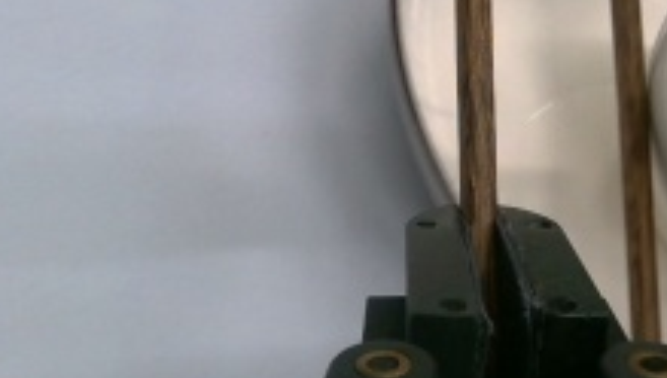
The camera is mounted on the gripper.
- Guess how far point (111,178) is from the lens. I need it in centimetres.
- Around 14.7cm.
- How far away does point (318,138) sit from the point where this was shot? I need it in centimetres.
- Somewhere near 16.5cm.
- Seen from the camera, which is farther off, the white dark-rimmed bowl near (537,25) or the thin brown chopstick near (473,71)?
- Farther: the white dark-rimmed bowl
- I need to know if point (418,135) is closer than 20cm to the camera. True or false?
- true
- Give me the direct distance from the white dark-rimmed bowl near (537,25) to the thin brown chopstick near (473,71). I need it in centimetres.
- Estimated: 9.9cm.
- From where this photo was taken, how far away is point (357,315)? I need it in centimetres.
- I'd say 15.1cm.
